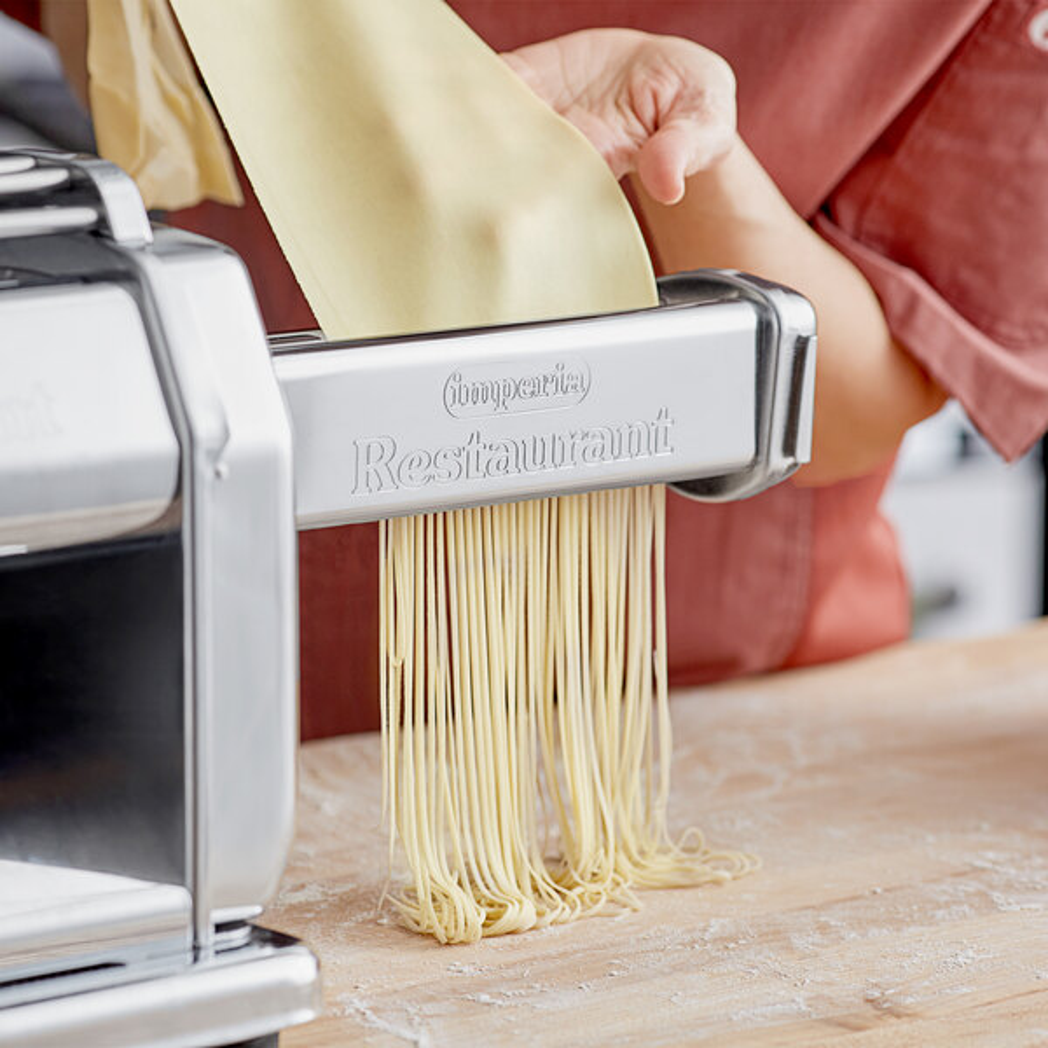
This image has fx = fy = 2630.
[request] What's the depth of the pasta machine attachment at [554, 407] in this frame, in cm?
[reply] 116.4 cm, roughly.
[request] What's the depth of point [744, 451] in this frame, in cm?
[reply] 122.1 cm, roughly.
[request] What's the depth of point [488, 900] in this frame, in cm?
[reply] 128.5 cm, roughly.
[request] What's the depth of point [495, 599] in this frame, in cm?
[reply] 124.3 cm, roughly.
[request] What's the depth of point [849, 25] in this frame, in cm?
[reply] 159.6 cm, roughly.
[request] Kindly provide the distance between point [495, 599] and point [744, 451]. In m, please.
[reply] ~0.137 m
